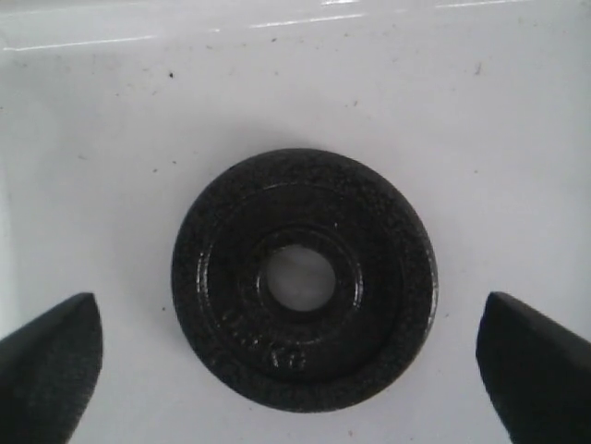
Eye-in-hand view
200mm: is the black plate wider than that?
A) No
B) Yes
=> A) No
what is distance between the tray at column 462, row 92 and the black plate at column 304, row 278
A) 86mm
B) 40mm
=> A) 86mm
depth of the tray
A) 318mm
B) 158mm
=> B) 158mm
